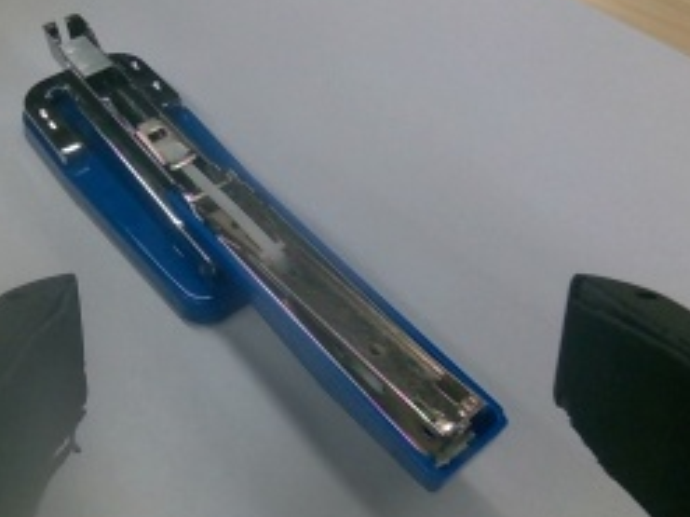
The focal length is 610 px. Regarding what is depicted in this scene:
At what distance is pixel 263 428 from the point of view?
171 millimetres

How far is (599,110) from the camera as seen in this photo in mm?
269

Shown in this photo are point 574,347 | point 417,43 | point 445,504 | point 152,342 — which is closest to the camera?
point 574,347

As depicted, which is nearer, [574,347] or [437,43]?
[574,347]

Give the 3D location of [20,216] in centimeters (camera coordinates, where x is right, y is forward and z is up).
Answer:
(-11.9, 20.9, 1.6)

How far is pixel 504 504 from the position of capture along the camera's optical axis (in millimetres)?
165

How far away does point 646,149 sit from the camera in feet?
0.84

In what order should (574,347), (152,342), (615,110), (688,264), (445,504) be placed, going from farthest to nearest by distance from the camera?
(615,110) > (688,264) > (152,342) > (445,504) > (574,347)

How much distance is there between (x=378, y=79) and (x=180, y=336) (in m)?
0.15

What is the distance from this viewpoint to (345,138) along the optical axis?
247 mm

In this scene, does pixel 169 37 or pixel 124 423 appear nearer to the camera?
pixel 124 423

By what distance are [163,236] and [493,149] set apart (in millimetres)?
134

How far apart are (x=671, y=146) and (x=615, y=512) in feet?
0.50

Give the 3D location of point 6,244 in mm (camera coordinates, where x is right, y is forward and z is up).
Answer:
(-120, 201, 5)

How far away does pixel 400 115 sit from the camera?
258mm

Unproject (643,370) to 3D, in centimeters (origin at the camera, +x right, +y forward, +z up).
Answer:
(3.8, 8.3, -1.4)

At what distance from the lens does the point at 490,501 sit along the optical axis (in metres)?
0.17

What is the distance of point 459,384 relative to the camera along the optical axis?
0.465 ft

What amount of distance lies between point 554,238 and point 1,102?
231 mm

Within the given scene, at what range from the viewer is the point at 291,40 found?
0.939 feet

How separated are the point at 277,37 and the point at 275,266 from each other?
0.16 metres

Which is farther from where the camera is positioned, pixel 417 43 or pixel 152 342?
pixel 417 43

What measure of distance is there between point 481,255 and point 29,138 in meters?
0.18
